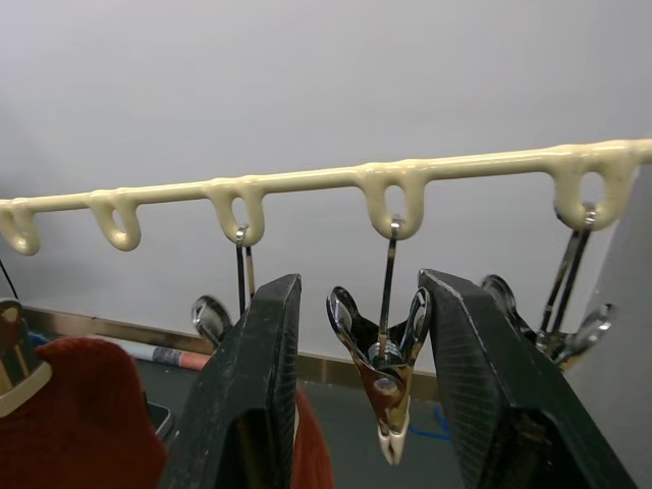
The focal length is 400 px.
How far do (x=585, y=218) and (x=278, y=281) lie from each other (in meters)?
0.098

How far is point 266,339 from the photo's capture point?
7.0cm

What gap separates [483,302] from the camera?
79mm

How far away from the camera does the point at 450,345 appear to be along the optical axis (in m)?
0.081

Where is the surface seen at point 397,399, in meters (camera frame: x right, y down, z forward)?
(0.019, 0.042, 0.103)

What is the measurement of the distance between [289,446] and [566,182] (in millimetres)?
88

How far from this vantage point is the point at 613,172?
0.316 feet

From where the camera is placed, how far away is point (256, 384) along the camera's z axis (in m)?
0.062

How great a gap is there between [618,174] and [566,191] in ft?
0.041

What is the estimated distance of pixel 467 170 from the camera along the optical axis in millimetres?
100

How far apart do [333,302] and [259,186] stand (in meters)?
0.041

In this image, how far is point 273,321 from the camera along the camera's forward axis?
0.243ft

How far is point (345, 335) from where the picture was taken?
112mm

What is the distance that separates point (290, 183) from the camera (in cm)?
11.4

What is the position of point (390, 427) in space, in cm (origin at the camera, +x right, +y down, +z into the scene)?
(2.1, 5.8, 12.2)

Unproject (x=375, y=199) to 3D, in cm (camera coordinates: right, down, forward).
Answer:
(1.3, -1.1, 10.0)
